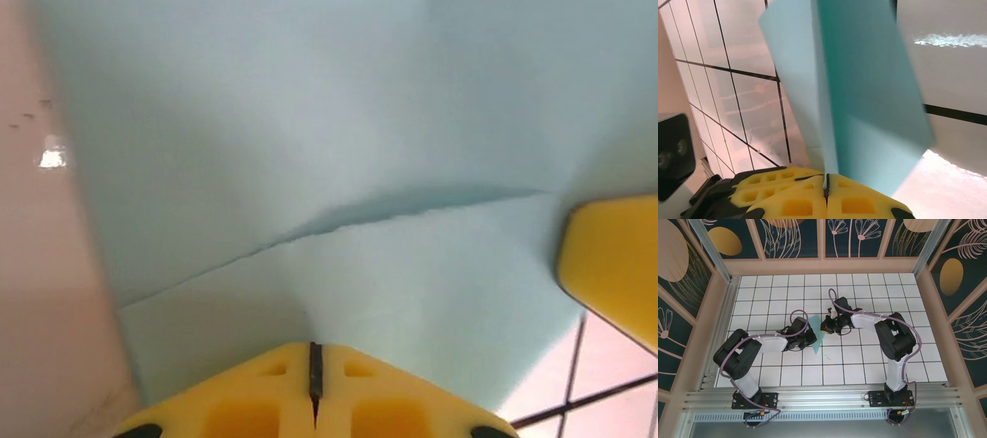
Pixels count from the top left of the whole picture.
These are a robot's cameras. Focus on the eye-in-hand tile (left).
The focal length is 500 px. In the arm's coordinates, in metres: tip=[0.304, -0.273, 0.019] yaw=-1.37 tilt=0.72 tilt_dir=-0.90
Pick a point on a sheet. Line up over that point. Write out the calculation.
Sheet: pixel (349, 71)
Going straight down, the gripper lands at: (283, 349)
Offset right in the picture ≈ 0.016 m
Offset up in the picture ≈ 0.056 m
Picture right, in the arm's axes = (cos(yaw), sin(yaw)) = (cos(-1.37), sin(-1.37)) = (0.199, -0.980)
Picture up, in the arm's axes = (-sin(yaw), cos(yaw)) = (0.980, 0.199)
Move = offset right · picture right + offset up · picture up = 0.016 · (0.199, -0.980) + 0.056 · (0.980, 0.199) = (0.058, -0.005) m
Goal = tip + move = (0.304, -0.273) + (0.058, -0.005) = (0.362, -0.278) m
Length of the move = √(0.058² + (-0.005)²) = 0.058 m
Already lined up (within 0.02 m)? 0.058 ≥ 0.02, so no
